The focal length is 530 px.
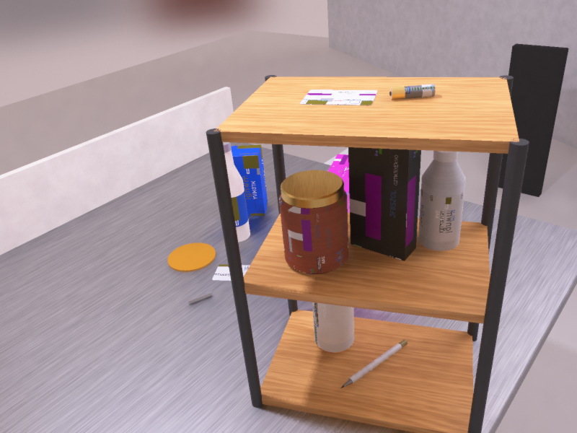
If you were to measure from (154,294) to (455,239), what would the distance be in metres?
0.611

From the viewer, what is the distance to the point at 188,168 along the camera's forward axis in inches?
61.31

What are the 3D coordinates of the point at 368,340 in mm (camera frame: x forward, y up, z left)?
(877, -207, -133)

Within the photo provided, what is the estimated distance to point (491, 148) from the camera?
499mm

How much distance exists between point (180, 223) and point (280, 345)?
513mm

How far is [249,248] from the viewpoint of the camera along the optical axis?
1.164 metres

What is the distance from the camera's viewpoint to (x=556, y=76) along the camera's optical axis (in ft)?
7.821

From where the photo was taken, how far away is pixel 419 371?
0.812 meters

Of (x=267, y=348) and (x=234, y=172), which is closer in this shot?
(x=267, y=348)

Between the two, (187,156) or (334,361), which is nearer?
(334,361)

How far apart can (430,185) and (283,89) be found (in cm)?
22.9

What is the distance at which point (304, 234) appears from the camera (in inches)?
25.85

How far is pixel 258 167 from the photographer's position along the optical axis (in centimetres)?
121.5

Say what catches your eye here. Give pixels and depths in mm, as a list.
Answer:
- coaster (191, 257): 1146 mm
- pen (375, 363): 821 mm
- card (340, 97): 637 mm
- jar (314, 221): 643 mm

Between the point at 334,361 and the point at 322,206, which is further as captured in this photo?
the point at 334,361

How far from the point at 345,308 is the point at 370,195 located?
0.214m

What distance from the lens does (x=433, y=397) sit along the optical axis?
30.23 inches

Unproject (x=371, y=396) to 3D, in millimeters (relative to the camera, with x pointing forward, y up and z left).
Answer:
(778, -267, -123)
